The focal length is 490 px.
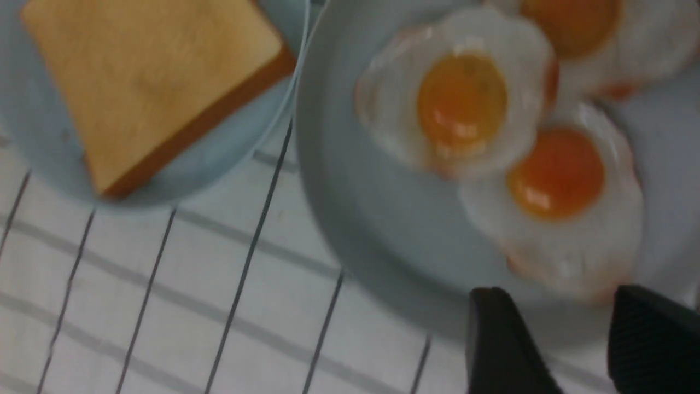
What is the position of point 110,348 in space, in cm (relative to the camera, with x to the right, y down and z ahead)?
(-13.7, 7.8, 27.3)

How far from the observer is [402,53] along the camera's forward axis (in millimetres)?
234

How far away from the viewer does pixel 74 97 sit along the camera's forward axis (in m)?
0.259

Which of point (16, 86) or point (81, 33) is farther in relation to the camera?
point (16, 86)

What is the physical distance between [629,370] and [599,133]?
0.132m

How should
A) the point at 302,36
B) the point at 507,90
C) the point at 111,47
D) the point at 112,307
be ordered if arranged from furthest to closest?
the point at 112,307 > the point at 111,47 > the point at 302,36 > the point at 507,90

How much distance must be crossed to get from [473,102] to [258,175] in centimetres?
11.3

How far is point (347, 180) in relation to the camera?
23.9 cm

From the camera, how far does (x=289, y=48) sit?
9.45 inches

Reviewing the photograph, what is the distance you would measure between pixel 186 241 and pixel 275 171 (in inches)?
2.45

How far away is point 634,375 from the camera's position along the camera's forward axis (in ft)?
0.344

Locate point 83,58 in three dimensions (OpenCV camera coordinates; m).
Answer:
(-0.143, -0.077, 0.258)

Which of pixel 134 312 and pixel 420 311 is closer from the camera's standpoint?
pixel 420 311

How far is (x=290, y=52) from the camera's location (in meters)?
0.240

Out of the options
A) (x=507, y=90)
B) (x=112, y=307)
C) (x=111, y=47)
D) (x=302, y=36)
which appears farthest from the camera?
(x=112, y=307)

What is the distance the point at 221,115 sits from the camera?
250mm

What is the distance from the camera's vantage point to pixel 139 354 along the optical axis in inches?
10.55

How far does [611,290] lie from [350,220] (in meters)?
0.116

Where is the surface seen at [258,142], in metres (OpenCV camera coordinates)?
(-0.049, -0.031, 0.238)

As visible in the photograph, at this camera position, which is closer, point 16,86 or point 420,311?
point 420,311

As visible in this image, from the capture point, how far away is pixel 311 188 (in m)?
0.232

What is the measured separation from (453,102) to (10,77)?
0.247 metres

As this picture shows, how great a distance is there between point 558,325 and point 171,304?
0.626ft
